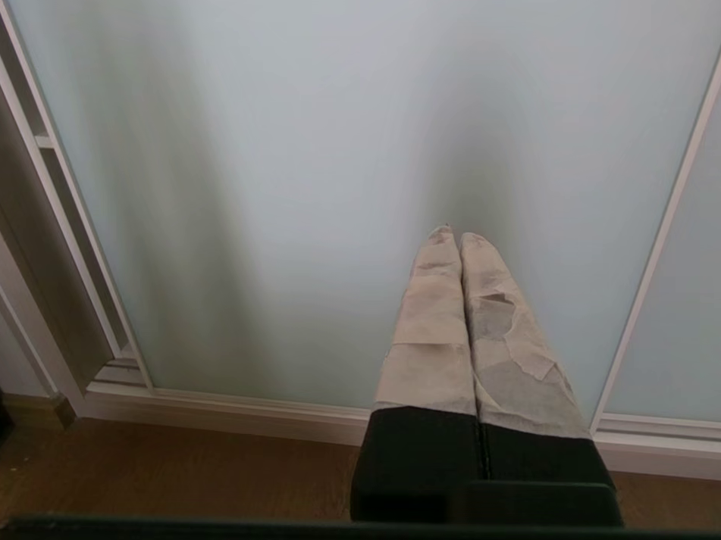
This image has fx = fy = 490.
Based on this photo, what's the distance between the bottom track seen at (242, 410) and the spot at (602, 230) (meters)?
0.713
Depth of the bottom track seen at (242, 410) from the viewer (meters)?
0.952
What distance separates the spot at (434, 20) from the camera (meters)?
0.508
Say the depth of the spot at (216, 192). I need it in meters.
0.683
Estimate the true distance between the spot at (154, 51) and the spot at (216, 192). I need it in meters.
0.181
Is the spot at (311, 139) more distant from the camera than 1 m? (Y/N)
N
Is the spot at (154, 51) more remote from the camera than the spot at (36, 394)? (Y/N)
N
